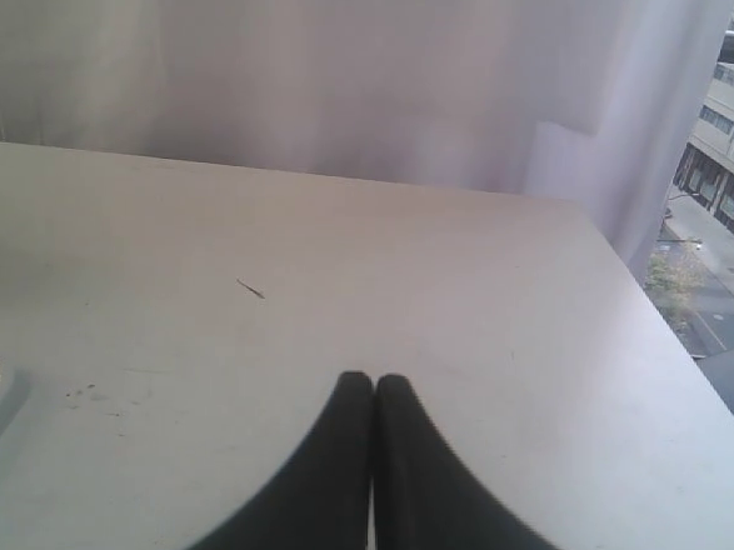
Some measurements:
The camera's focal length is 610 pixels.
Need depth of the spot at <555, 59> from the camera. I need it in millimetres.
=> 707 millimetres.
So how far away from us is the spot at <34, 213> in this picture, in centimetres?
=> 62.3 centimetres.
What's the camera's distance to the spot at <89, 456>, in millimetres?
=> 360 millimetres.
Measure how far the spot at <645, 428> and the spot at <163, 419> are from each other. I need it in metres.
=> 0.309 metres.
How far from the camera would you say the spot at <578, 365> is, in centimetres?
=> 46.1 centimetres.
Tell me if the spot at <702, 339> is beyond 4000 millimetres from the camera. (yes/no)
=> No.
